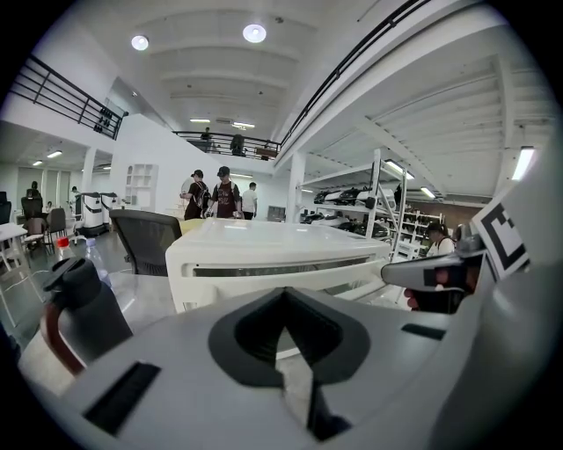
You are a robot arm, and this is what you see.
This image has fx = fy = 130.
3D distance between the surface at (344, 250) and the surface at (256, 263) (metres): 0.140
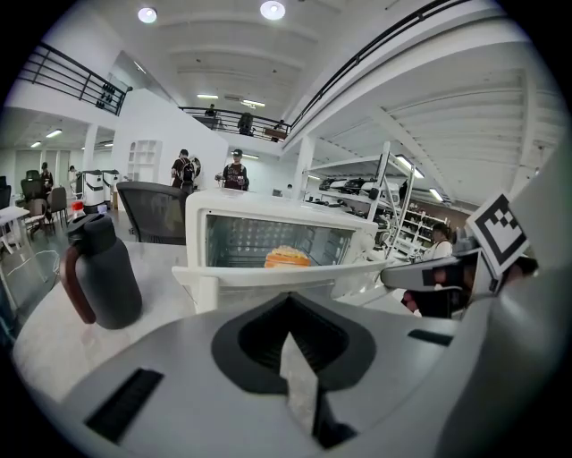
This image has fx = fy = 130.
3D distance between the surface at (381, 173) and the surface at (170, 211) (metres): 1.625
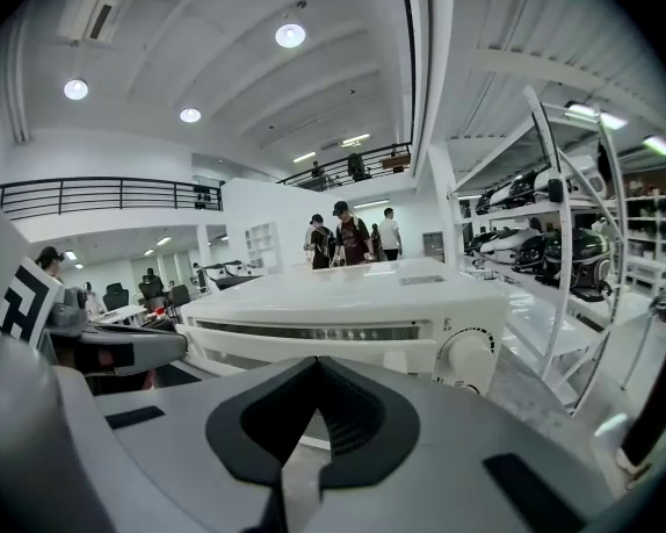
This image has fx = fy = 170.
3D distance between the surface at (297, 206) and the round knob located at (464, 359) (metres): 4.238
